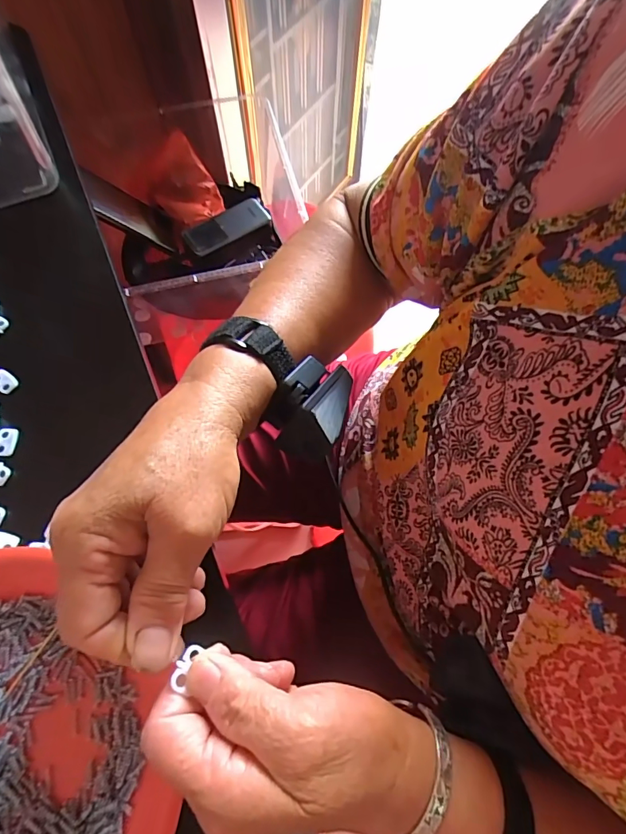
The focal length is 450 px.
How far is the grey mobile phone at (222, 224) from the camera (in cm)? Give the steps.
Opposite edges: (186, 246), (266, 209)
True size parallel to the image plane ≈ 12.9 cm
Apparent size = sqrt((266 - 186)^2 + (246 - 209)^2) = 88 px
Distance = focal length * true size / apparent size = 450 * 12.9 / 88 = 66.0 cm
